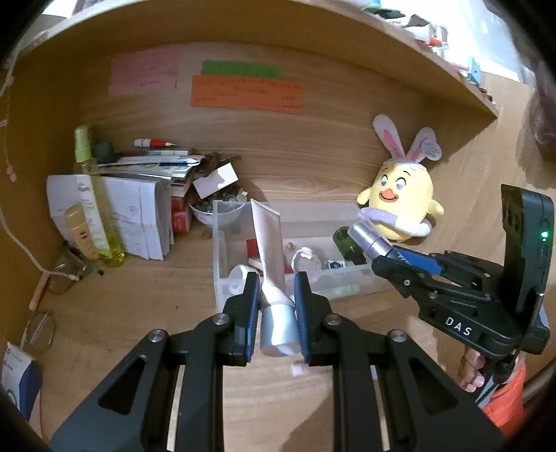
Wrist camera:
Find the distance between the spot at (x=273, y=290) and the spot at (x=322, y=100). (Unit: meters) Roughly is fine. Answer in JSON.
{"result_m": 0.39}
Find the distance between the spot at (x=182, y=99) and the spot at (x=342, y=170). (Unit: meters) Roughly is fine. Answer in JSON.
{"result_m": 0.37}
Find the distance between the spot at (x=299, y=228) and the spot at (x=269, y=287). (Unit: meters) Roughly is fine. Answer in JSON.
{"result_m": 0.28}
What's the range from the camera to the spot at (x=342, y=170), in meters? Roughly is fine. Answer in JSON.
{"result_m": 0.46}
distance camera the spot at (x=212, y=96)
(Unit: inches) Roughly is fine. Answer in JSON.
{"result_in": 13}
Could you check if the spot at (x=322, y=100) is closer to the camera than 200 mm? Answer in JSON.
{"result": false}
